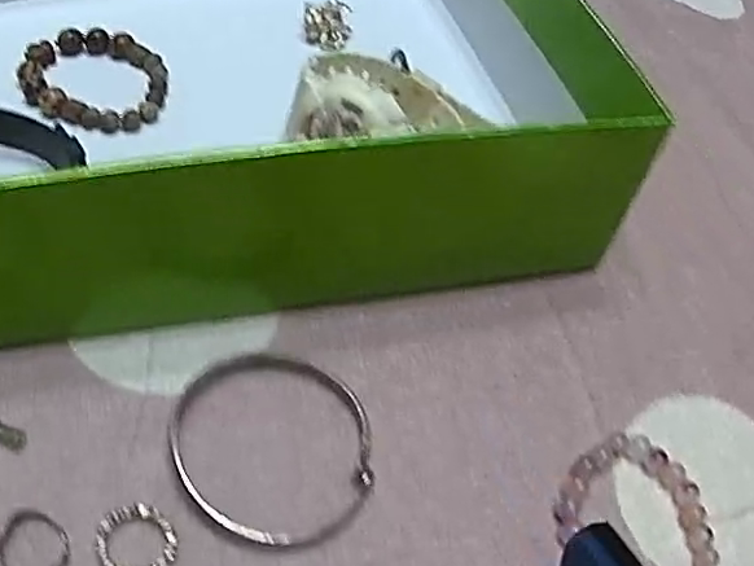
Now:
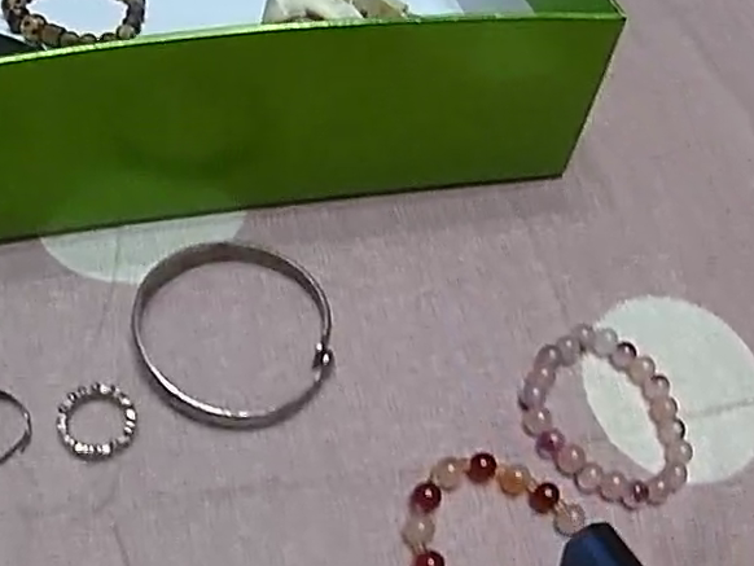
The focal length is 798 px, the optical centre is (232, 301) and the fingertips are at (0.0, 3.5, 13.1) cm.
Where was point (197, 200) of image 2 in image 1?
[230, 301]
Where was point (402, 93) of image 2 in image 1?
[441, 197]
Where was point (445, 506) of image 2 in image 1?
out of view
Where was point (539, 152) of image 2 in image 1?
[575, 246]
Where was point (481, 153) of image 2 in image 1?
[518, 249]
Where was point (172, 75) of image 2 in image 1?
[205, 188]
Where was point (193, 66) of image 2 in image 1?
[227, 180]
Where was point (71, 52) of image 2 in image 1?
[101, 168]
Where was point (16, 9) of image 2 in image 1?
[33, 81]
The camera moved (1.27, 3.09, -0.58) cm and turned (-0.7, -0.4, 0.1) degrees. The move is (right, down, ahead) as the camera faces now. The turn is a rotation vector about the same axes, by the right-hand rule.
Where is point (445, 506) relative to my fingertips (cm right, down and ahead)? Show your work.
In image 1: out of view, so can't triangulate
Estimated depth ≈ 20.8 cm
Right of the camera ≈ 5.8 cm
Down from the camera ≈ 5.6 cm
From the fingertips = (right, down, depth) - fingertips = (5.8, 5.6, 20.8) - (0.0, 3.5, 13.1) = (5.8, 2.1, 7.7) cm
Would closing now pinch that exact spot? no
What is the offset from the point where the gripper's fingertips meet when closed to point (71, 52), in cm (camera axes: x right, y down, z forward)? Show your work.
In image 1: (101, 168)
Lens distortion: too large to triangulate
Estimated depth ≈ 20.0 cm
Right of the camera ≈ -4.2 cm
Down from the camera ≈ -6.6 cm
From the fingertips = (right, down, depth) - fingertips = (-4.2, -6.6, 20.0) - (0.0, 3.5, 13.1) = (-4.2, -10.1, 6.9) cm
Would closing now pinch that exact spot? no
